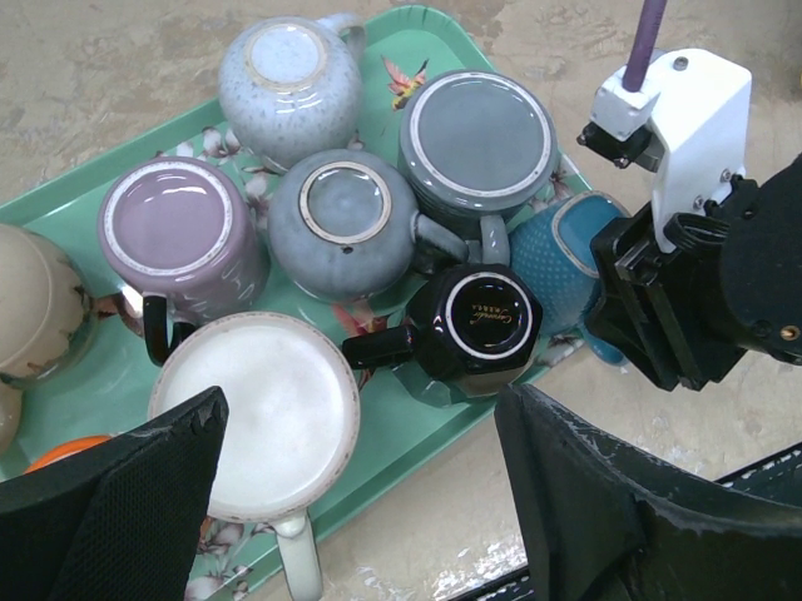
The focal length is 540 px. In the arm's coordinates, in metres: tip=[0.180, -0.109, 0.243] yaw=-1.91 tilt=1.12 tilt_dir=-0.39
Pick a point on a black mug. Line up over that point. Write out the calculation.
Black mug: pixel (465, 332)
Where the gripper would land: (359, 425)
Gap right in the image ≈ 0.053 m
Gap up in the image ≈ 0.047 m
Image right, in the arm's axes = (cos(yaw), sin(yaw)) = (cos(-1.91), sin(-1.91)) = (-0.333, -0.943)
Image up, in the arm's axes = (-sin(yaw), cos(yaw)) = (0.943, -0.333)
Move = gap right × image right + gap up × image up = 0.053 × (-0.333, -0.943) + 0.047 × (0.943, -0.333) = (0.027, -0.066) m
New position = tip + move = (0.180, -0.109) + (0.027, -0.066) = (0.207, -0.175) m
Length of the move = √(0.027² + (-0.066)²) = 0.071 m
Lined up before moving (within 0.02 m)? 0.071 ≥ 0.02, so no
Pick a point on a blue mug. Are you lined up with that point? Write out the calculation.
Blue mug: pixel (554, 263)
Where the gripper would land: (359, 425)
Gap right in the image ≈ 0.112 m
Gap up in the image ≈ 0.095 m
Image right, in the arm's axes = (cos(yaw), sin(yaw)) = (cos(-1.91), sin(-1.91)) = (-0.333, -0.943)
Image up, in the arm's axes = (-sin(yaw), cos(yaw)) = (0.943, -0.333)
Move = gap right × image right + gap up × image up = 0.112 × (-0.333, -0.943) + 0.095 × (0.943, -0.333) = (0.052, -0.137) m
New position = tip + move = (0.180, -0.109) + (0.052, -0.137) = (0.232, -0.246) m
Length of the move = √(0.052² + (-0.137)²) = 0.147 m
Lined up (within 0.02 m)? 0.147 ≥ 0.02, so no
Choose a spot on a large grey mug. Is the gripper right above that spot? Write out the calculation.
Large grey mug: pixel (480, 147)
Where the gripper would land: (359, 425)
Gap right in the image ≈ 0.073 m
Gap up in the image ≈ 0.173 m
Image right, in the arm's axes = (cos(yaw), sin(yaw)) = (cos(-1.91), sin(-1.91)) = (-0.333, -0.943)
Image up, in the arm's axes = (-sin(yaw), cos(yaw)) = (0.943, -0.333)
Move = gap right × image right + gap up × image up = 0.073 × (-0.333, -0.943) + 0.173 × (0.943, -0.333) = (0.139, -0.126) m
New position = tip + move = (0.180, -0.109) + (0.139, -0.126) = (0.319, -0.235) m
Length of the move = √(0.139² + (-0.126)²) = 0.188 m
Lined up (within 0.02 m)? 0.188 ≥ 0.02, so no
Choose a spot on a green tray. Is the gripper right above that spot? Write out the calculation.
Green tray: pixel (89, 403)
Where the gripper would land: (359, 425)
Gap right in the image ≈ -0.177 m
Gap up in the image ≈ 0.019 m
Image right, in the arm's axes = (cos(yaw), sin(yaw)) = (cos(-1.91), sin(-1.91)) = (-0.333, -0.943)
Image up, in the arm's axes = (-sin(yaw), cos(yaw)) = (0.943, -0.333)
Move = gap right × image right + gap up × image up = -0.177 × (-0.333, -0.943) + 0.019 × (0.943, -0.333) = (0.077, 0.161) m
New position = tip + move = (0.180, -0.109) + (0.077, 0.161) = (0.257, 0.052) m
Length of the move = √(0.077² + 0.161²) = 0.178 m
Lined up (within 0.02 m)? 0.178 ≥ 0.02, so no
